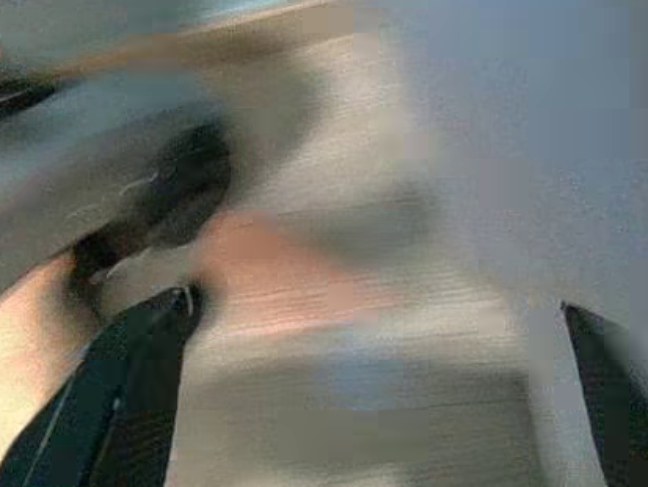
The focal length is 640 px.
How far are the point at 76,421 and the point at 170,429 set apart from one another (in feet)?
0.09

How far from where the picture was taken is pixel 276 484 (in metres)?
0.59

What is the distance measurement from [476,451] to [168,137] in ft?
1.27

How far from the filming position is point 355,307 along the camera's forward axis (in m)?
0.59

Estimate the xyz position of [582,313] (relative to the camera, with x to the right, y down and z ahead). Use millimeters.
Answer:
(45, 12, 111)

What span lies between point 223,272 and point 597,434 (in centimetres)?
54.7

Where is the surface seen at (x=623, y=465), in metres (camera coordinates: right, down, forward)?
(0.042, 0.031, 0.088)

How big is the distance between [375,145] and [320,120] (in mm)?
64

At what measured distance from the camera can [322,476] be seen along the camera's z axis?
57.0cm

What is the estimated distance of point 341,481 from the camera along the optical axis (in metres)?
0.57

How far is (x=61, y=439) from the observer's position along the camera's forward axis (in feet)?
0.25

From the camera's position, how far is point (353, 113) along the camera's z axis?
0.63 m

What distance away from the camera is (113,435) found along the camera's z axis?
78mm

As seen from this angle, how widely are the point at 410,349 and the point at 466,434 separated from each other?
8.7 cm

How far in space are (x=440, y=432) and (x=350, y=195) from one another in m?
0.23

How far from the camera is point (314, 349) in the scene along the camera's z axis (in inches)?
23.11

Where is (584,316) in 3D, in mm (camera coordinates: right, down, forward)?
(46, 13, 112)

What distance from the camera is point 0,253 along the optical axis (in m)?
0.26
